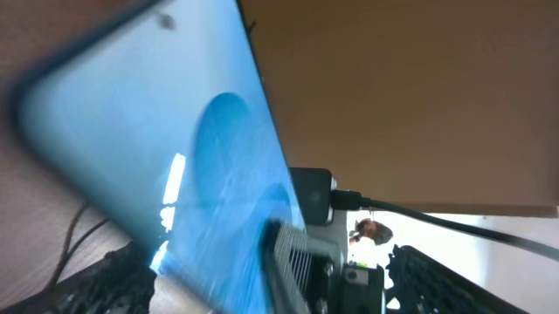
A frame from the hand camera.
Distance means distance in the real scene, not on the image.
Euclidean distance the point at column 307, row 101 to the point at column 460, row 45 ... 39.1 cm
the point at column 90, row 217 camera range ... 32.9 cm
the point at column 30, row 180 depth (from camera) ... 27.6 cm
camera range to the point at column 275, row 58 ... 80.1 cm
